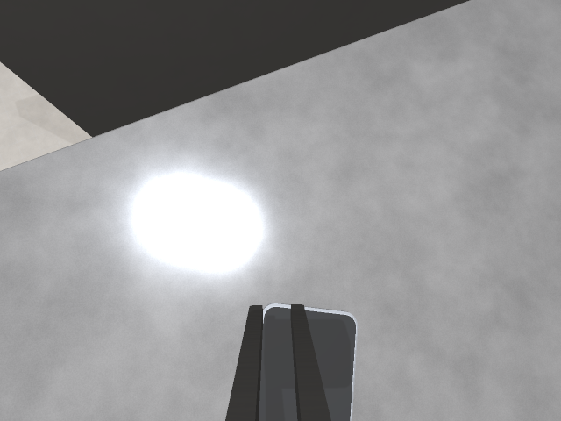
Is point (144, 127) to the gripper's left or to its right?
I'm going with left.
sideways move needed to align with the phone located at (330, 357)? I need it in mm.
37 mm to the right.
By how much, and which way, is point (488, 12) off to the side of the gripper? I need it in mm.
Looks like 210 mm to the right.
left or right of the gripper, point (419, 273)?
Right, no doubt.
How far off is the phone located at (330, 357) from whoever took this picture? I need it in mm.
I'd estimate 200 mm.
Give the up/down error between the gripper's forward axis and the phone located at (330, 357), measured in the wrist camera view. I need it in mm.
Just 76 mm down.
